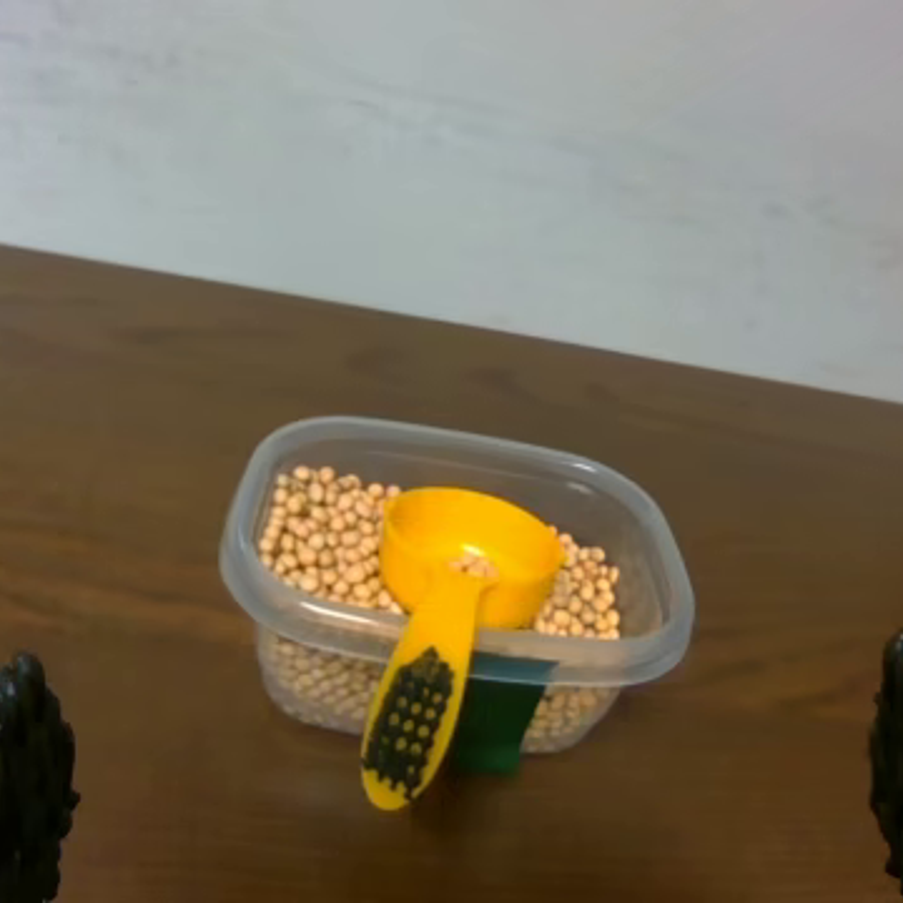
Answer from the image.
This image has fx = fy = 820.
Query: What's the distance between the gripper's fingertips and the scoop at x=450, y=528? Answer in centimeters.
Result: 21.6
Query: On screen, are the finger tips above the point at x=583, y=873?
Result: yes
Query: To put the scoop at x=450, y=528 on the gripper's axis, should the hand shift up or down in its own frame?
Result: down
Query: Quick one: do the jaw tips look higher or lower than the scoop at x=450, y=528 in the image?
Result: lower
